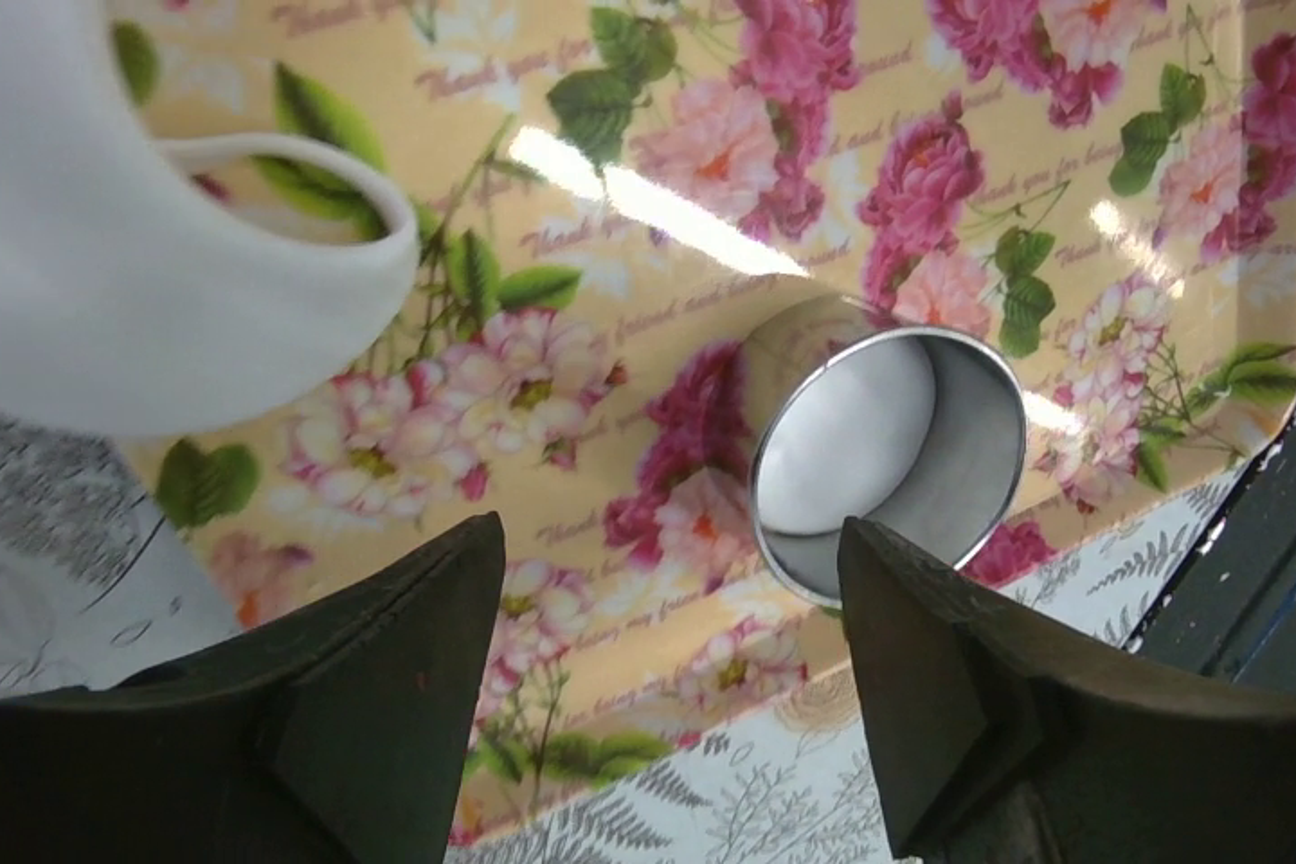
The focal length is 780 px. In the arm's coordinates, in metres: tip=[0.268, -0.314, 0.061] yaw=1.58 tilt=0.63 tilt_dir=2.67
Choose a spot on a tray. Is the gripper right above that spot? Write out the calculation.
Tray: at (1019, 166)
Going straight down, the gripper lands at: (616, 462)
Error right in the image ≈ 0.107 m
Error up in the image ≈ 0.070 m
Image right, in the arm's axes = (cos(yaw), sin(yaw)) = (cos(1.58), sin(1.58)) = (-0.009, 1.000)
Image up, in the arm's axes = (-sin(yaw), cos(yaw)) = (-1.000, -0.009)
Move = error right × image right + error up × image up = 0.107 × (-0.009, 1.000) + 0.070 × (-1.000, -0.009) = (-0.071, 0.106) m
Goal = tip + move = (0.268, -0.314) + (-0.071, 0.106) = (0.197, -0.208) m
Distance to move = √((-0.071)² + 0.106²) = 0.128 m
Lined up (within 0.02 m)? 0.128 ≥ 0.02, so no
